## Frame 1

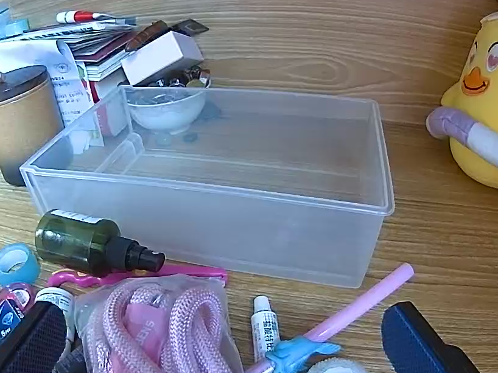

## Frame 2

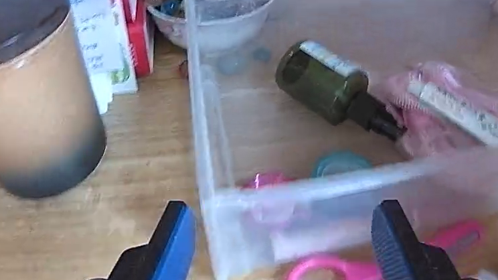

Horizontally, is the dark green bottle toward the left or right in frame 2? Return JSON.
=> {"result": "right"}
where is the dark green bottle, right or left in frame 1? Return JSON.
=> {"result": "left"}
